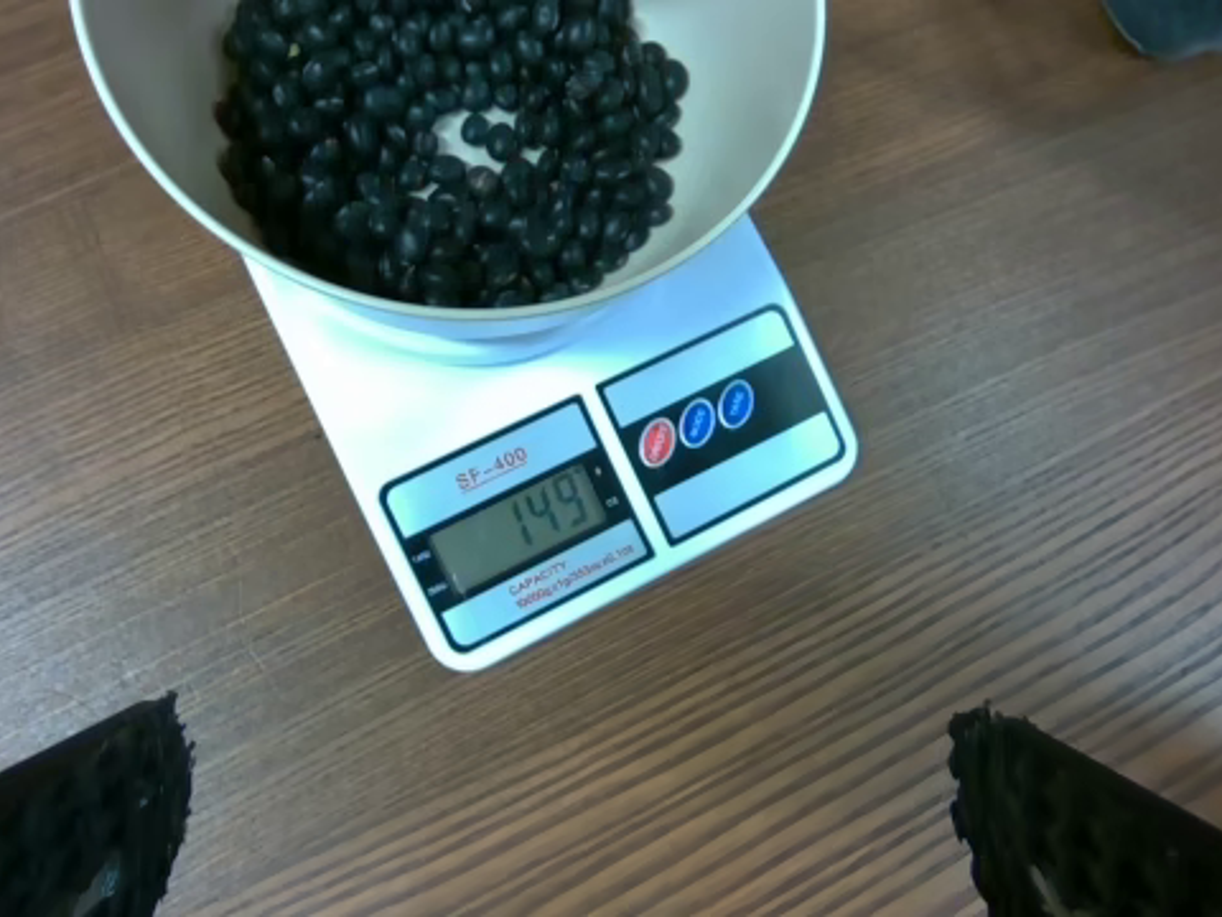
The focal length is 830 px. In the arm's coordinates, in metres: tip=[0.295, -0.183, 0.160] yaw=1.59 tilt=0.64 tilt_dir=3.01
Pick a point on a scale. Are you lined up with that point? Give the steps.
Scale: at (357, 385)
Spot straight below the gripper: (526, 658)
Offset right in the picture ≈ -0.052 m
Offset up in the picture ≈ 0.081 m
Picture right, in the arm's axes = (cos(yaw), sin(yaw)) = (cos(1.59), sin(1.59)) = (-0.019, 1.000)
Picture up, in the arm's axes = (-sin(yaw), cos(yaw)) = (-1.000, -0.019)
Move = offset right × picture right + offset up × picture up = -0.052 × (-0.019, 1.000) + 0.081 × (-1.000, -0.019) = (-0.080, -0.054) m
New position = tip + move = (0.295, -0.183) + (-0.080, -0.054) = (0.215, -0.237) m
Length of the move = √((-0.080)² + (-0.054)²) = 0.097 m
Lined up (within 0.02 m)? 0.097 ≥ 0.02, so no
